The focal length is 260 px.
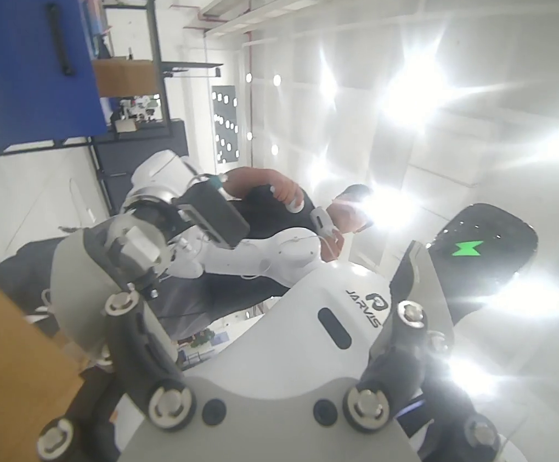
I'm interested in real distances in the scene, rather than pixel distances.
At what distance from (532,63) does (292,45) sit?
4.615m

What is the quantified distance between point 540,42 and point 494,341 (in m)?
3.469

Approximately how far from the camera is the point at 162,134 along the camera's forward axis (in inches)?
72.17

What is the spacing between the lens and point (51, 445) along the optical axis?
5.9 centimetres

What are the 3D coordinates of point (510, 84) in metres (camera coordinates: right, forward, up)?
(2.783, 3.005, 1.755)

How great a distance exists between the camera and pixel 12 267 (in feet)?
2.308

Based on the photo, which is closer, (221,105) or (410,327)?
(410,327)

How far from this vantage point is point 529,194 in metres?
3.046

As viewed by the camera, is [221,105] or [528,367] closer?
[528,367]

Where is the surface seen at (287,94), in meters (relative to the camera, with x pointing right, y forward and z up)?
(0.198, 6.244, 3.257)

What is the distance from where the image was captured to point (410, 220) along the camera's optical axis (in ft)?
14.616

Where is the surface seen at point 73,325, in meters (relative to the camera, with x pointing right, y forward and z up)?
(-0.068, 0.082, -0.031)

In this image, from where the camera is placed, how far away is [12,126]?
0.524m

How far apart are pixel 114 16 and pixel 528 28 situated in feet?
19.199

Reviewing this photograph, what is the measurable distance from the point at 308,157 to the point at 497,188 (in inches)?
147.23

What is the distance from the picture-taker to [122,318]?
0.075 m

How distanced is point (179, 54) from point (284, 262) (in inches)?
295.24

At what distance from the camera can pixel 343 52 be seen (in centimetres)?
489.4

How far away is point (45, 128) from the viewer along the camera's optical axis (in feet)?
1.845

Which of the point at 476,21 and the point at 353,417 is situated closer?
the point at 353,417

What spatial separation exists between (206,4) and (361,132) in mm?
4793

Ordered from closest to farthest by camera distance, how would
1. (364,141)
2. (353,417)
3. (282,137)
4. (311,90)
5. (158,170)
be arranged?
(353,417)
(158,170)
(364,141)
(311,90)
(282,137)

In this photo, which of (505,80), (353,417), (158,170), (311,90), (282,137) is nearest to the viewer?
(353,417)
